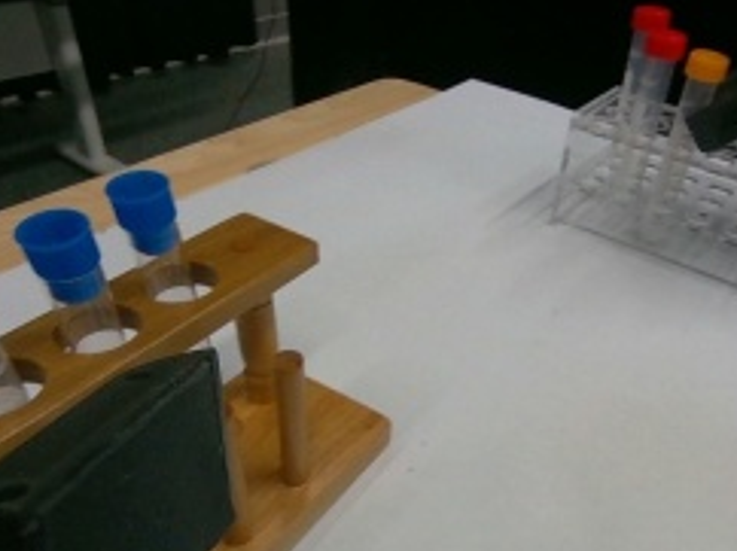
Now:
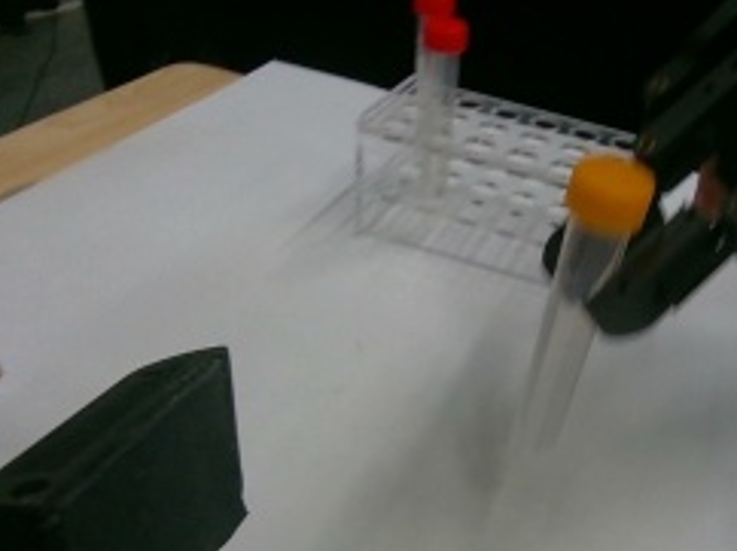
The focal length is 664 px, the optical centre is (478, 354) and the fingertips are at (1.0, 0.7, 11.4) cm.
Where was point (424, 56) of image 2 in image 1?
[636, 66]
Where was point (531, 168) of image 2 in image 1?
[726, 170]
